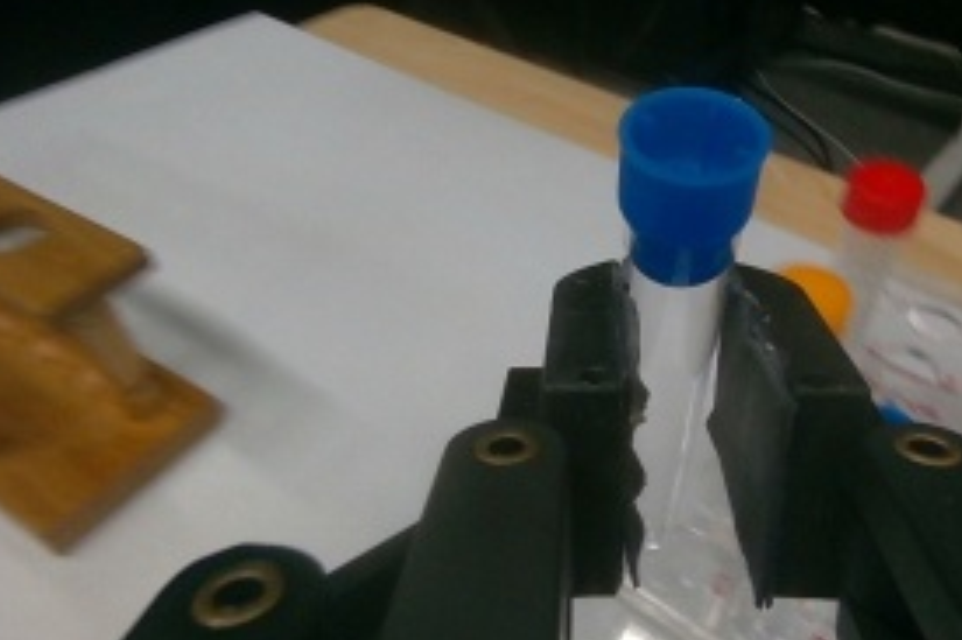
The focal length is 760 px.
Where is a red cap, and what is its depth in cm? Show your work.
Location: (883, 183)
Edges: (849, 185), (918, 208)
Size in the image = √((918 − 849)² + (208 − 185)²) = 73 px
Real size ≈ 1.9 cm
Depth = focal length × real size ÷ size in the image = 760 × 1.9 ÷ 73 = 19.8 cm
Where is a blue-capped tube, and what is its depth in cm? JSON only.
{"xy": [694, 134], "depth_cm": 7.2}
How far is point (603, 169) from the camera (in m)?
0.431
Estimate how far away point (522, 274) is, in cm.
36.3
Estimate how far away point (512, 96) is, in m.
0.534
